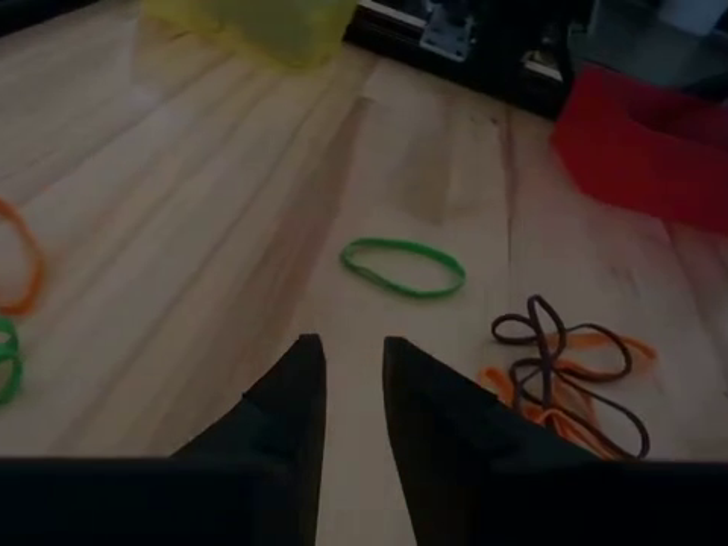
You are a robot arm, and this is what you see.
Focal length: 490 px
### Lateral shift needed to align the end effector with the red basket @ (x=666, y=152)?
right 10.1 in

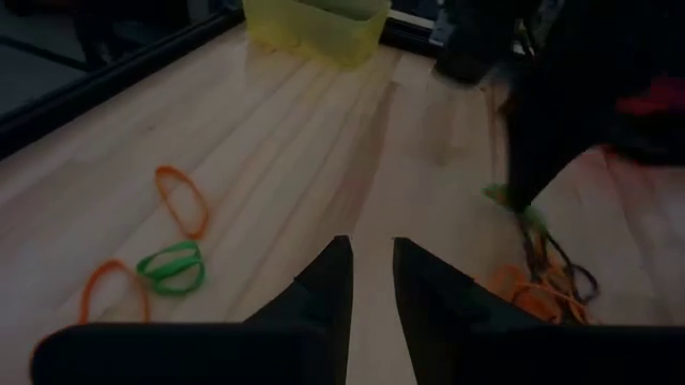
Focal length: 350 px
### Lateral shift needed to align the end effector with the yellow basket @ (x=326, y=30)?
left 1.4 in

